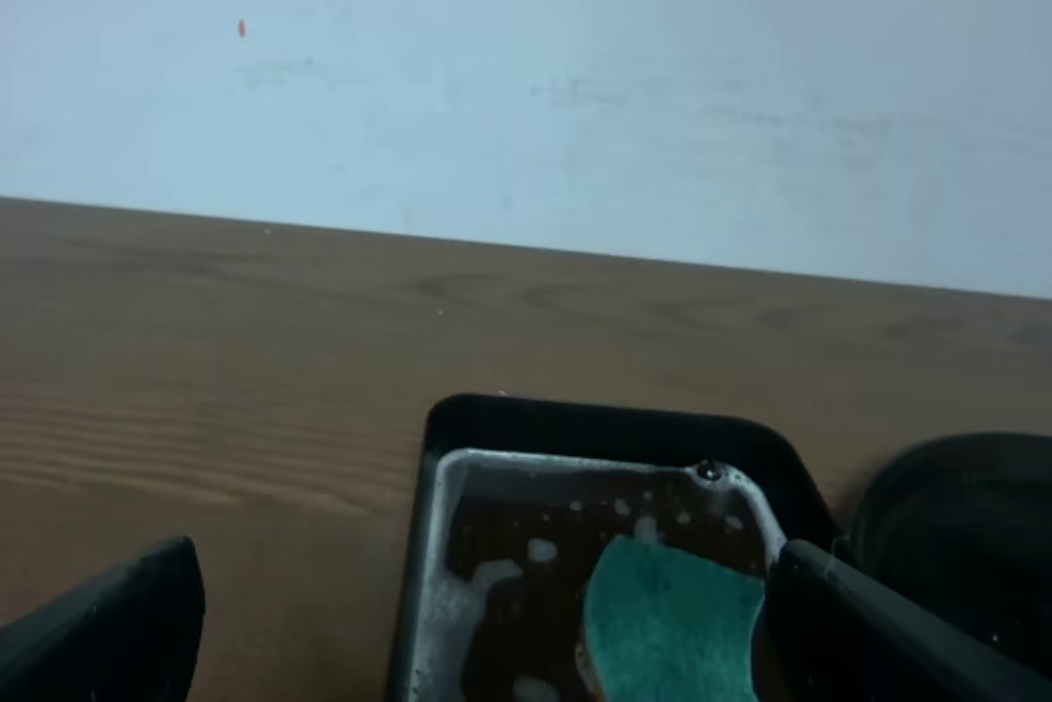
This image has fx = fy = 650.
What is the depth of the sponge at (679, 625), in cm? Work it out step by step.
Physical size ≈ 6.3 cm
Opposite edges: (585, 616), (752, 632)
Apparent size = sqrt((752 - 585)^2 + (632 - 616)^2) = 168 px
Distance from the camera = focal length * physical size / apparent size = 650 * 6.3 / 168 = 24.4 cm
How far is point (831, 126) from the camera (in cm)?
55.6
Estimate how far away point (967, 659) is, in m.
0.062
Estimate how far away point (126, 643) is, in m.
0.076
